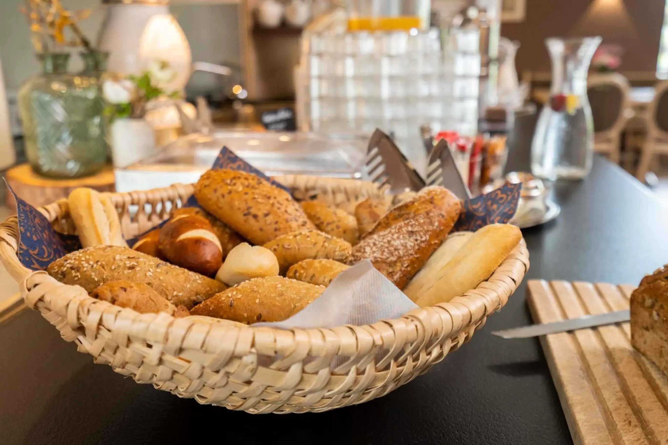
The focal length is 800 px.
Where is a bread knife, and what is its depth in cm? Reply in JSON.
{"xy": [565, 325], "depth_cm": 79.9}
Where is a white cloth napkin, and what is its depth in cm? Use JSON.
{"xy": [353, 301], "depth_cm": 62.1}
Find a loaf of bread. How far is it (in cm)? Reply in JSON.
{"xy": [133, 271], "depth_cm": 72.6}
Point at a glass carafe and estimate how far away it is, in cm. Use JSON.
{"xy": [566, 114], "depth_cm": 147.0}
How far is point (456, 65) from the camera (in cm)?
141.0
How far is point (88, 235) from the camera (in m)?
0.82
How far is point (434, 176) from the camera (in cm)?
94.9
